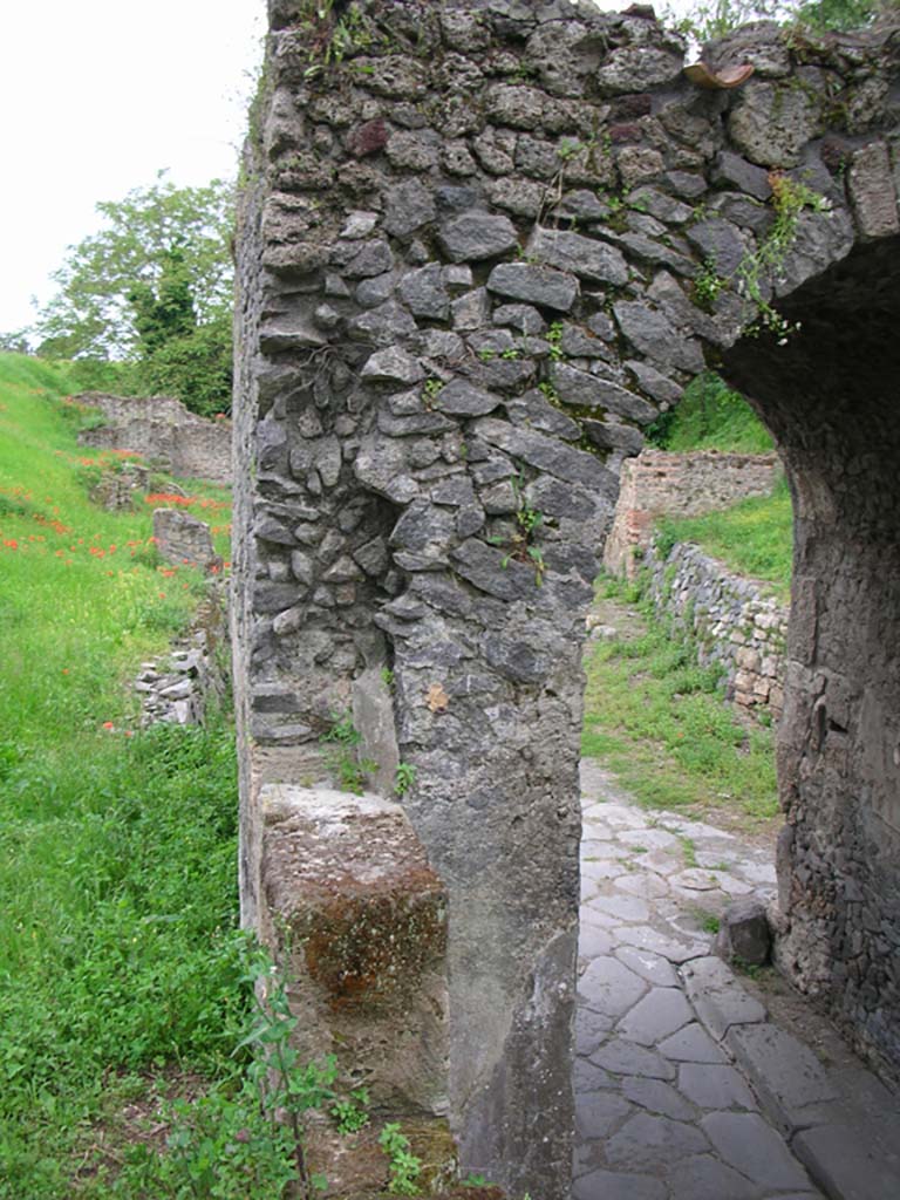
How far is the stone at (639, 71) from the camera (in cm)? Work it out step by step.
Endpoints: (597, 76), (682, 66)
Physical size ≈ 23.2 cm
Apparent size = √((682 − 597)² + (76 − 66)²) = 86 px
Focal length ≈ 1210 px
Distance from the camera = focal length × physical size / apparent size = 1210 × 23.2 / 86 = 326.4 cm
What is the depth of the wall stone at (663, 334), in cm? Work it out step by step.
Endpoints: (615, 303), (699, 373)
Physical size ≈ 30.4 cm
Apparent size = √((699 − 615)² + (373 − 303)²) = 109 px
Distance from the camera = focal length × physical size / apparent size = 1210 × 30.4 / 109 = 337.5 cm
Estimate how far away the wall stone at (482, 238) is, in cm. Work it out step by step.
Endpoints: (441, 247), (515, 228)
Physical size ≈ 20.6 cm
Apparent size = √((515 − 441)² + (247 − 228)²) = 76 px
Distance from the camera = focal length × physical size / apparent size = 1210 × 20.6 / 76 = 328.0 cm
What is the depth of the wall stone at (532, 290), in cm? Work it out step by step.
Endpoints: (489, 275), (578, 294)
Physical size ≈ 24.8 cm
Apparent size = √((578 − 489)² + (294 − 275)²) = 91 px
Distance from the camera = focal length × physical size / apparent size = 1210 × 24.8 / 91 = 329.8 cm
